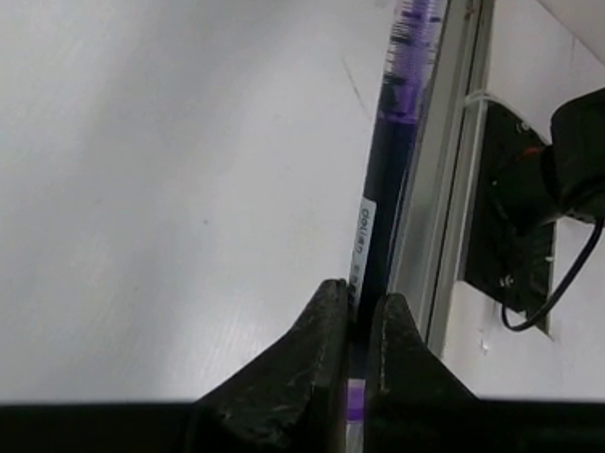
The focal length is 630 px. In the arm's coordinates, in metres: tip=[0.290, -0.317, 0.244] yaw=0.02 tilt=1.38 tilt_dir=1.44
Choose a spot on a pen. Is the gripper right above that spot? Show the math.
Pen: at (390, 148)
Spot straight below the gripper: (93, 420)
Offset right in the picture: about -0.014 m (measured parallel to the ground, though from here the point appears right of the landing spot)
Offset up in the picture: about 0.024 m
Picture right, in the arm's axes = (cos(yaw), sin(yaw)) = (cos(0.02), sin(0.02)) = (1.000, 0.020)
Picture up, in the arm's axes = (-sin(yaw), cos(yaw)) = (-0.020, 1.000)
Move = offset right * picture right + offset up * picture up = -0.014 * (1.000, 0.020) + 0.024 * (-0.020, 1.000) = (-0.014, 0.024) m
Goal = tip + move = (0.290, -0.317) + (-0.014, 0.024) = (0.276, -0.293) m
Length of the move = sqrt((-0.014)^2 + 0.024^2) = 0.028 m
Lined up (within 0.02 m)? 0.028 >= 0.02, so no
